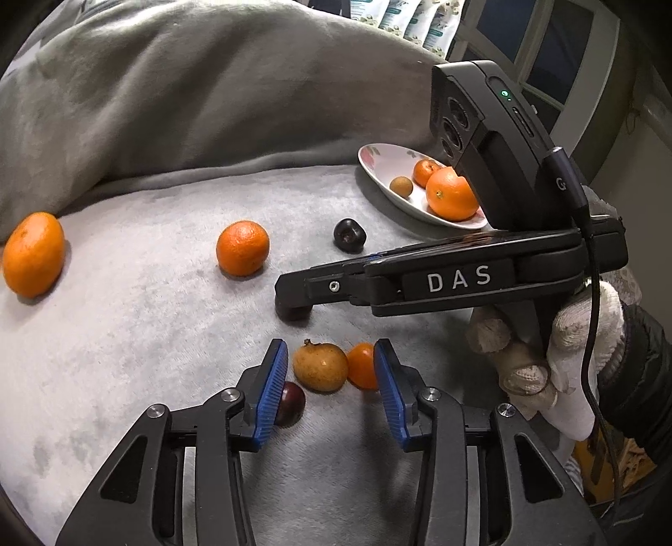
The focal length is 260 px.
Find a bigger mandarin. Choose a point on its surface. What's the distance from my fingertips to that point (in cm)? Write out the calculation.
Where the fingertips would meet: at (330, 346), depth ≈ 13.1 cm
Bigger mandarin: at (243, 245), depth ≈ 15.2 cm
Ahead = object depth − fingertip depth = 15.2 − 13.1 = 2.1 cm
Right of the fingertips ≈ -5.3 cm
Down from the fingertips ≈ -5.5 cm
Total distance = √(ahead² + right² + down²) = √(2.1² + (-5.3)² + (-5.5)²) = 7.9 cm
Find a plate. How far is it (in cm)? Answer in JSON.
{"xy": [383, 161], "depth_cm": 31.2}
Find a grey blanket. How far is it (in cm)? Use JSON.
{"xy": [241, 101], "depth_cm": 19.7}
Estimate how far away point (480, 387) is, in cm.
15.1
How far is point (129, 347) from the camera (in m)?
0.12
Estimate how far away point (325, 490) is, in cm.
9.6
